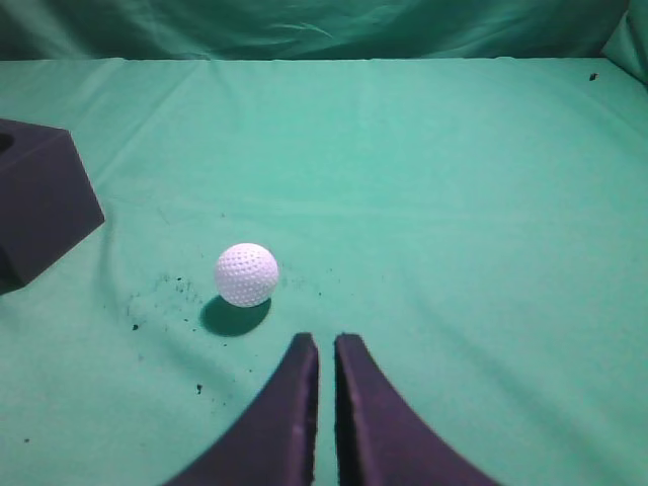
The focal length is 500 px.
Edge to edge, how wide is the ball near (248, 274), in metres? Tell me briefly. The estimated width of the ball near (248, 274) is 0.038m.
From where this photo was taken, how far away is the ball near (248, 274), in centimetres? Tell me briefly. The range from the camera to the ball near (248, 274) is 29.0cm.
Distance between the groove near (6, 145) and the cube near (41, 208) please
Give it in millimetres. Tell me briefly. The distance separating the groove near (6, 145) and the cube near (41, 208) is roughly 51mm.
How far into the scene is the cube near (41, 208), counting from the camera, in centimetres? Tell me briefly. In this image, the depth of the cube near (41, 208) is roughly 33.9cm.
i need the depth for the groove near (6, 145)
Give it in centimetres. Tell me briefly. The depth of the groove near (6, 145) is 34.4cm.
